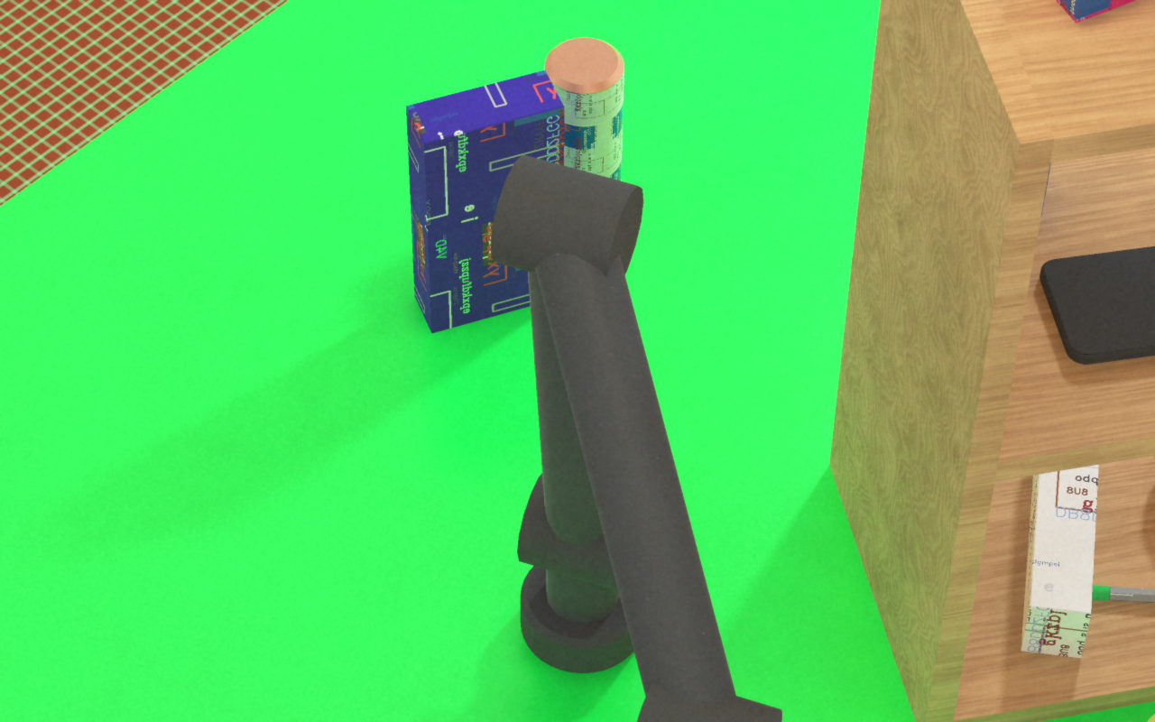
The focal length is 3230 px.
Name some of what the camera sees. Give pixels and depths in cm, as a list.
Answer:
- box (1060, 561): 197.2 cm

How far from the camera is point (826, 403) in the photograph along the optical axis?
213.5cm

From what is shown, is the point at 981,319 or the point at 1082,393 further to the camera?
the point at 1082,393

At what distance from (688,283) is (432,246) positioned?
19.7 cm

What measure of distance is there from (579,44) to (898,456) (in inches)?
16.24

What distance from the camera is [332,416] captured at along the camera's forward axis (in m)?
2.124

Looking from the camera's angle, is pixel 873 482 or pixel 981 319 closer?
pixel 981 319

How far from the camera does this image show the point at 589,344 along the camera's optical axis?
64.96 inches

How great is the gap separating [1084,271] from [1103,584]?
0.266m

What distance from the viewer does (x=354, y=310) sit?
7.166 feet

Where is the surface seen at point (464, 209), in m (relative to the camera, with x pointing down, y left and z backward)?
(-0.098, 0.073, -2.090)

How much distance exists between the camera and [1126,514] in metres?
2.055

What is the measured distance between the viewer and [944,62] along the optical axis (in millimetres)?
1675

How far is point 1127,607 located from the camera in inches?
79.06

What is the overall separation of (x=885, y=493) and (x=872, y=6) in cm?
54.5

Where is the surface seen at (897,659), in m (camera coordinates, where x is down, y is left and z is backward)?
(0.184, -0.198, -1.995)

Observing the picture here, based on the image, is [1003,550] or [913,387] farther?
[1003,550]

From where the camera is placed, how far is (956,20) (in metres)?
1.639
